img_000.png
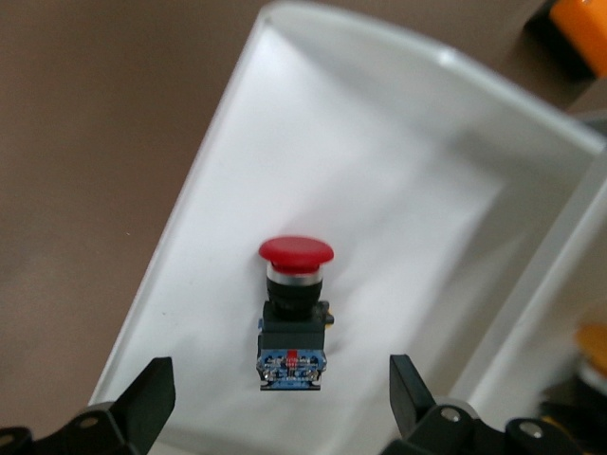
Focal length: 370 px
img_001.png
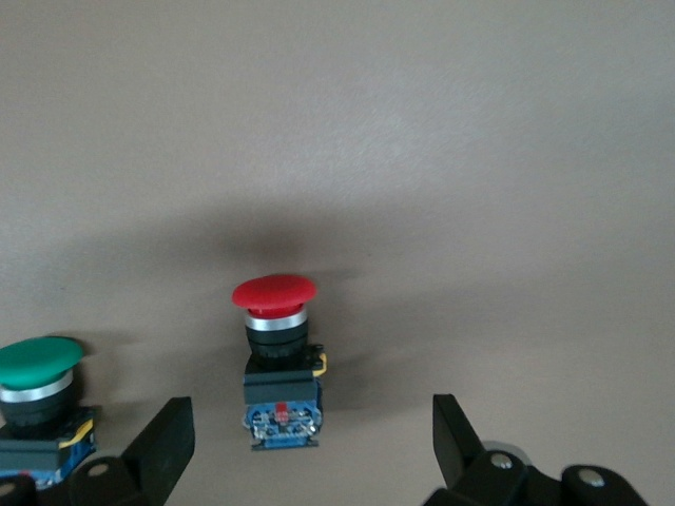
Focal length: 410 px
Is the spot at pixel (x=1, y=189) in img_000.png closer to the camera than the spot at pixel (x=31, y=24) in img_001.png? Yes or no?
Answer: No.
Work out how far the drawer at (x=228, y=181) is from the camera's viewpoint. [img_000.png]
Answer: Approximately 20.3 centimetres.
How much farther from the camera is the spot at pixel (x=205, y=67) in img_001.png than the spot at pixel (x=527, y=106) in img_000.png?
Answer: 2.6 centimetres.
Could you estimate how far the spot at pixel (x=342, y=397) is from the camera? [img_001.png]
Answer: Approximately 22.3 centimetres.
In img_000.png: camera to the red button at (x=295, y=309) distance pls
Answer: Approximately 21.0 centimetres.
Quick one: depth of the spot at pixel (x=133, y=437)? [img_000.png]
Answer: Approximately 11.4 centimetres.
